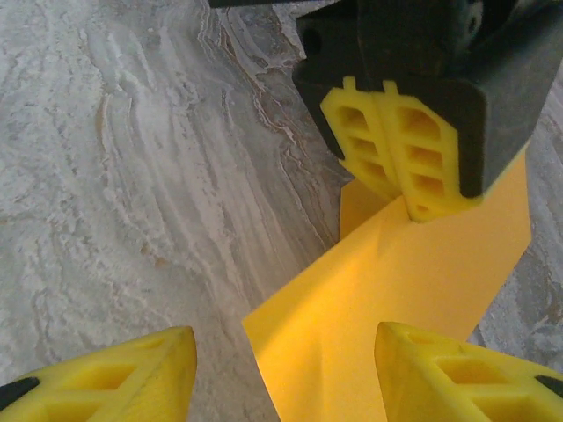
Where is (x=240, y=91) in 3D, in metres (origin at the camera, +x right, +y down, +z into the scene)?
(-0.022, -0.061, 0.176)

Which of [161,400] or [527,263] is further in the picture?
[527,263]

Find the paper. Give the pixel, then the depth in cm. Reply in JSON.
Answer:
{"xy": [421, 281], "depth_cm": 12.7}

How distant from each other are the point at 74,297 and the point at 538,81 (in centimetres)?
15.0

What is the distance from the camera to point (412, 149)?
0.09 metres

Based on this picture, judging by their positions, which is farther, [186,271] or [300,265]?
[300,265]

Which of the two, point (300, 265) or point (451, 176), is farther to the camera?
point (300, 265)

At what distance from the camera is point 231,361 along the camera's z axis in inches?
5.05

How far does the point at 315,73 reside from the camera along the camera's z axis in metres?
0.09

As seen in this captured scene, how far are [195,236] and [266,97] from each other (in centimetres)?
8.6

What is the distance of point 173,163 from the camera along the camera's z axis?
148mm

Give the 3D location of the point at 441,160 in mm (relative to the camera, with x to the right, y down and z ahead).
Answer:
(42, -13, 90)

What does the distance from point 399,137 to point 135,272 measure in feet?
0.33

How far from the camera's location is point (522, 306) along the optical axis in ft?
0.66

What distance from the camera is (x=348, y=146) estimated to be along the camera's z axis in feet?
0.35

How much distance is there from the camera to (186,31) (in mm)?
177

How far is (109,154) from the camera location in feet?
0.45

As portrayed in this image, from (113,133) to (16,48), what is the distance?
2.01 inches
